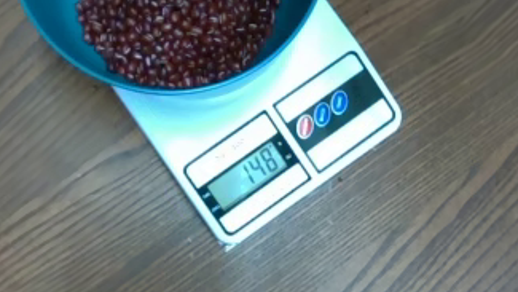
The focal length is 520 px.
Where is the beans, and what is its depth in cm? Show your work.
Pixel: (176, 16)
Edges: (77, 4), (271, 32)
Apparent size = sqrt((271 - 77)^2 + (32 - 4)^2) = 196 px
True size ≈ 12.1 cm
Distance from the camera = focal length * true size / apparent size = 520 * 12.1 / 196 = 32.1 cm
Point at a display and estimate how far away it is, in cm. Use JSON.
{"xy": [249, 169], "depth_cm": 34.6}
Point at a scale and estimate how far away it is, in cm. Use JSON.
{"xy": [357, 72], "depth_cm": 35.2}
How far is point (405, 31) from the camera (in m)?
0.377
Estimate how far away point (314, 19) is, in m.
0.351
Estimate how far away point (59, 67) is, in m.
0.365
